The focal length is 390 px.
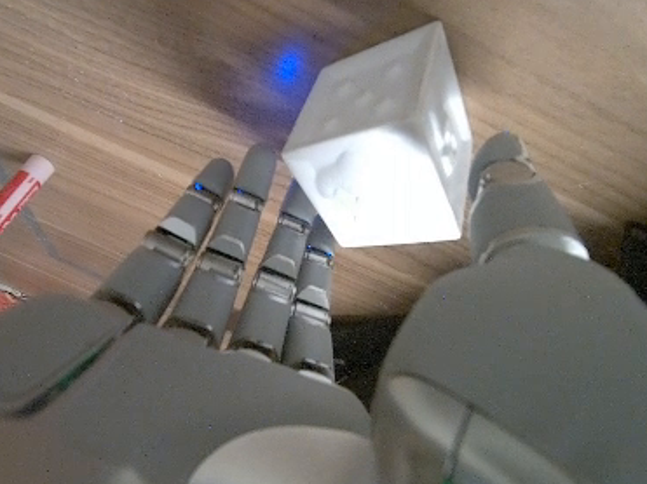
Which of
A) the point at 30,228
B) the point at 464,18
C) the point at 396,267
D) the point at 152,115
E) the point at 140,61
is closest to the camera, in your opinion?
the point at 464,18

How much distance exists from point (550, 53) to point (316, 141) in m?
0.091

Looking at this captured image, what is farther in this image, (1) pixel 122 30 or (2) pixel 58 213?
(2) pixel 58 213

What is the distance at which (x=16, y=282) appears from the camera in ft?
2.052

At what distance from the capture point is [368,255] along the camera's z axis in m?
0.268

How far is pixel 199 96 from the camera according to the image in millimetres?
207

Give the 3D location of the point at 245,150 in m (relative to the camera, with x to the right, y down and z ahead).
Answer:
(-0.047, -0.050, 0.228)

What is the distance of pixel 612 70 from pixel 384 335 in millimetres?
228

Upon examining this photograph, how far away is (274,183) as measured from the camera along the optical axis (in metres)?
0.240

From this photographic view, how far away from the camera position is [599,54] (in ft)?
0.467

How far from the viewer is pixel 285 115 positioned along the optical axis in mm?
201

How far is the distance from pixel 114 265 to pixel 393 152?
404 mm

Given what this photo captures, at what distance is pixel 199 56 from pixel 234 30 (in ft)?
0.085

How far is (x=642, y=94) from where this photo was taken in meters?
0.147

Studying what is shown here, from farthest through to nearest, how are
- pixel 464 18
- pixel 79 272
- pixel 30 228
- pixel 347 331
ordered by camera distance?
pixel 79 272 > pixel 30 228 > pixel 347 331 > pixel 464 18

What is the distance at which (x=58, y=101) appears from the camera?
0.799 ft

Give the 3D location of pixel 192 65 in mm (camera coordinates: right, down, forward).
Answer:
(-66, -82, 194)

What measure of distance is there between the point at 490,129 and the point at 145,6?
163 mm

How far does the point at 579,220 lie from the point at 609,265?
37 millimetres

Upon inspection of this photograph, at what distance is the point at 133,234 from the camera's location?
0.355 meters

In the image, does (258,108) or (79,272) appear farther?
(79,272)

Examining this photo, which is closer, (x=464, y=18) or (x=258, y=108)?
(x=464, y=18)

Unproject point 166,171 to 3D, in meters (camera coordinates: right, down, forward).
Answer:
(-0.110, -0.045, 0.265)
